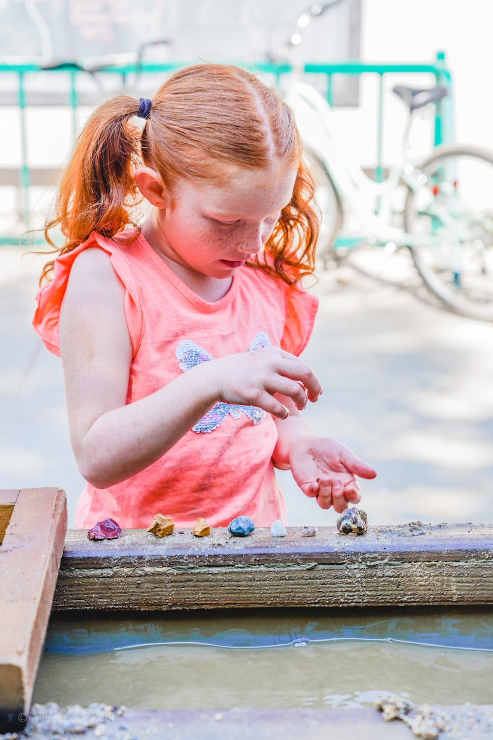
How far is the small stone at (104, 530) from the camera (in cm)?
85.9
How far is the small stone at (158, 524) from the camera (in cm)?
86.2
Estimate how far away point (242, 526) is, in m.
0.867
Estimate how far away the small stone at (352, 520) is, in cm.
87.0
